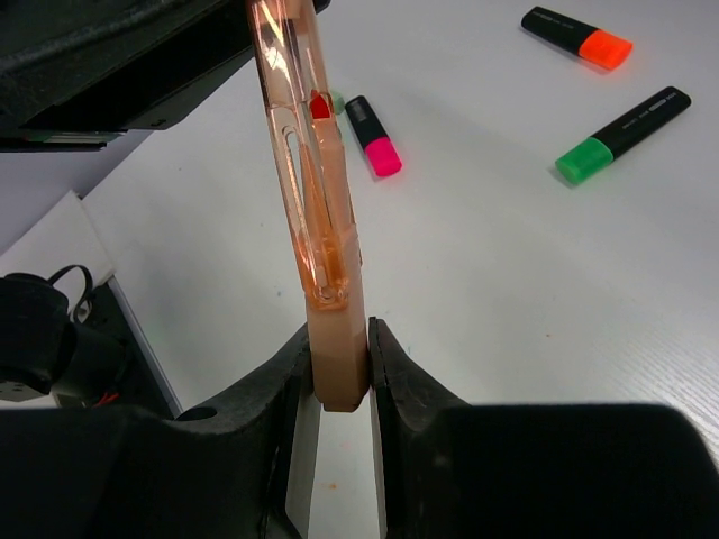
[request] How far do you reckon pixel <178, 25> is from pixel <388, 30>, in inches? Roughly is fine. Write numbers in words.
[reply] eighteen inches
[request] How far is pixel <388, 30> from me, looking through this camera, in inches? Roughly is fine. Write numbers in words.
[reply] nineteen inches
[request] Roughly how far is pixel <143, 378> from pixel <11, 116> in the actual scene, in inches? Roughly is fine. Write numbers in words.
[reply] fourteen inches
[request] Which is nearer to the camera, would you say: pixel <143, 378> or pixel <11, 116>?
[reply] pixel <11, 116>
